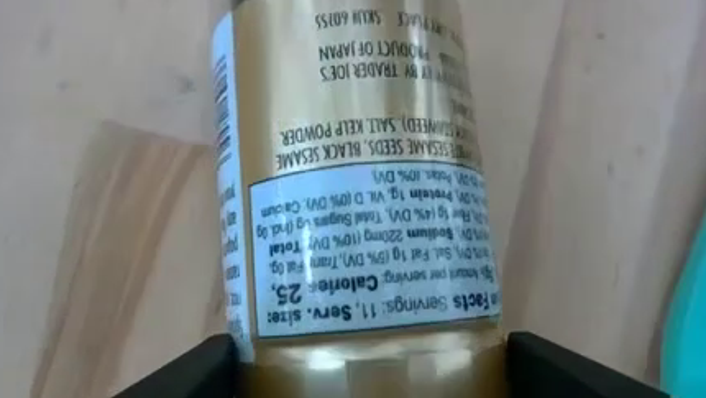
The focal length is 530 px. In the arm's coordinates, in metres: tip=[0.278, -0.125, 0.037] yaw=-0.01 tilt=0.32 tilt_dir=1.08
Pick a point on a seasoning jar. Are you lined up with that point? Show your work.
Seasoning jar: at (362, 208)
Spot straight below the gripper: (372, 354)
Error right in the picture ≈ -0.005 m
Error up in the picture ≈ 0.029 m
Picture right, in the arm's axes = (cos(yaw), sin(yaw)) = (cos(-0.01), sin(-0.01)) = (1.000, -0.010)
Picture up, in the arm's axes = (-sin(yaw), cos(yaw)) = (0.010, 1.000)
Move = error right × picture right + error up × picture up = -0.005 × (1.000, -0.010) + 0.029 × (0.010, 1.000) = (-0.005, 0.029) m
Target = tip + move = (0.278, -0.125) + (-0.005, 0.029) = (0.273, -0.096) m
Length of the move = √((-0.005)² + 0.029²) = 0.029 m
Lined up (within 0.02 m)? 0.029 ≥ 0.02, so no
